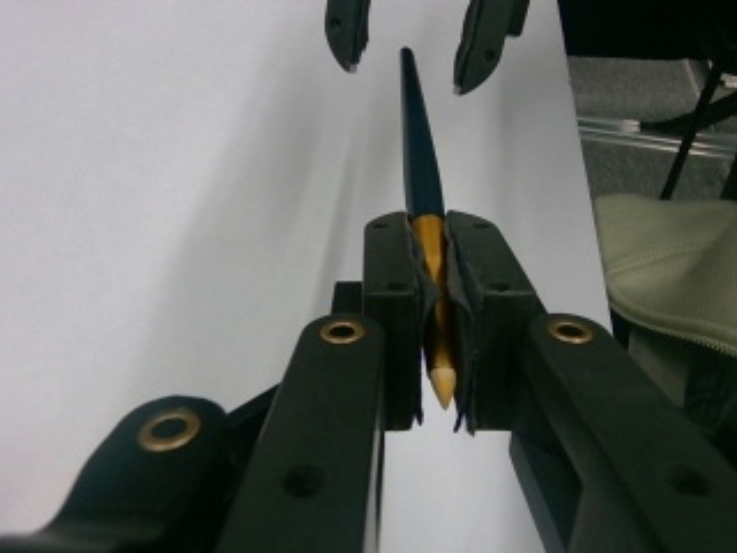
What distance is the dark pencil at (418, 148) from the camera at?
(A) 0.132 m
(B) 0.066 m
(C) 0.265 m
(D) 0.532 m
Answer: A
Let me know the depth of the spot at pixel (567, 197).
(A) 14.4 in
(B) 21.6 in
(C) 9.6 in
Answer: C
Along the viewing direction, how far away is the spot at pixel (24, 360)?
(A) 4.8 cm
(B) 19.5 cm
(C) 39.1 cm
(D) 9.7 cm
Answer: B
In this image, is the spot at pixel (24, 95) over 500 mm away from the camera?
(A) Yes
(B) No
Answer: B
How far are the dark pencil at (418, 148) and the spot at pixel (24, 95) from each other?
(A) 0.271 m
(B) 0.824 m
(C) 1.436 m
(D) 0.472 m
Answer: A
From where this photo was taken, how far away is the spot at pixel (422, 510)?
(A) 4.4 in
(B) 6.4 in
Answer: B
